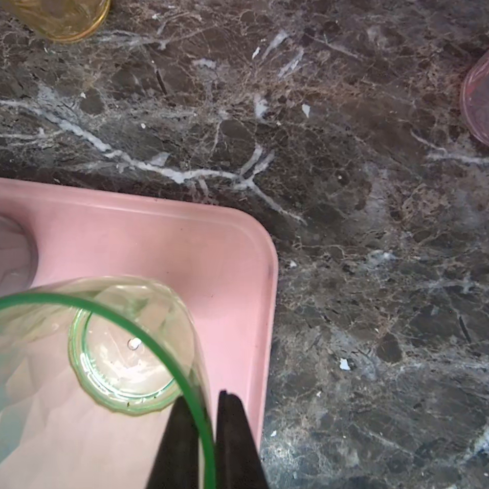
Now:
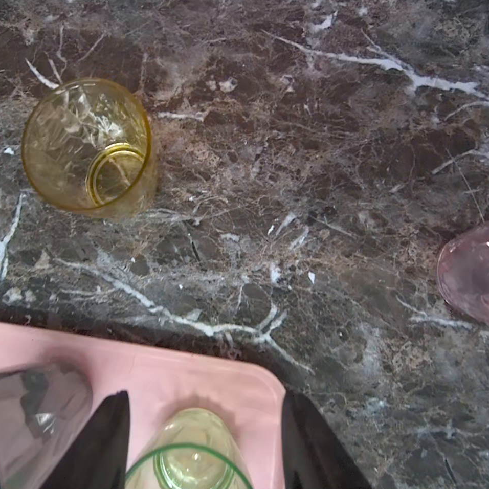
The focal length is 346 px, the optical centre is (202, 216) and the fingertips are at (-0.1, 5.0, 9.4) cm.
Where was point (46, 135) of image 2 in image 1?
out of view
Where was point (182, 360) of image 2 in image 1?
[145, 209]
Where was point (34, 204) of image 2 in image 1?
out of view
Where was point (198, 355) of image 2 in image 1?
[165, 200]
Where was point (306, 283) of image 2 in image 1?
[299, 117]
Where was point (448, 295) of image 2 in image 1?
[476, 124]
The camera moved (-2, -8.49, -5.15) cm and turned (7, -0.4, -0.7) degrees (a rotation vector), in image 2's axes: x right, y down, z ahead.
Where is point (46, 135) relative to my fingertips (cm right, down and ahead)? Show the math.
Match in image 1: out of view, so can't triangulate
Depth ≈ 23.7 cm
Right of the camera ≈ -10.7 cm
Down from the camera ≈ -5.2 cm
From the fingertips = (right, down, depth) - fingertips = (-10.7, -5.2, 23.7) - (-0.1, 5.0, 9.4) = (-10.6, -10.2, 14.3) cm
Is that point where the fingertips would close? no
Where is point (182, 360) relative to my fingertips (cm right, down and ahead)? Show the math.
Match in image 1: (145, 209)
Lens distortion: small, but non-square pixels can throw off triangulation
Depth ≈ 27.7 cm
Right of the camera ≈ -1.6 cm
Down from the camera ≈ 10.8 cm
From the fingertips = (right, down, depth) - fingertips = (-1.6, 10.8, 27.7) - (-0.1, 5.0, 9.4) = (-1.5, 5.8, 18.3) cm
Is that point where the fingertips would close? no
